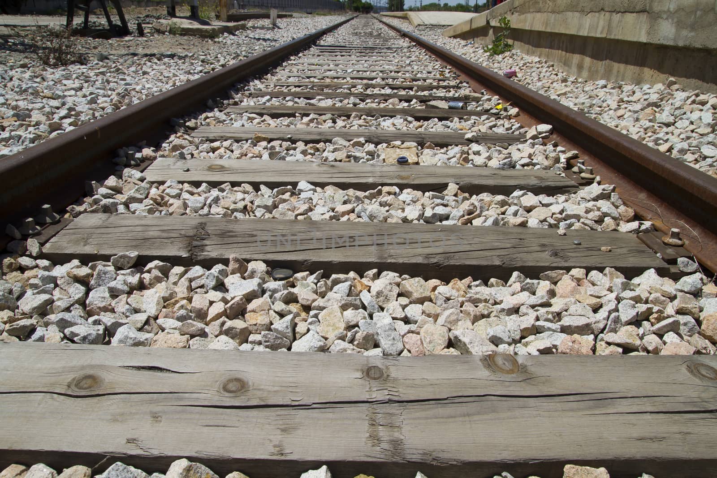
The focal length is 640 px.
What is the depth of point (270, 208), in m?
1.542
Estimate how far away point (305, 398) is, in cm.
103.9
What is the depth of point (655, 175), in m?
1.524
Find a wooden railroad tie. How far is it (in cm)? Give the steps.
Position in the image: (353, 243)
Edges: (52, 239), (667, 265)
Size in the image = sqrt((667 - 52)^2 + (265 - 239)^2) = 616 px
Actual size ≈ 132.0 cm
Distance from the camera = focal length * actual size / size in the image = 640 * 132.0 / 616 = 137.1 cm
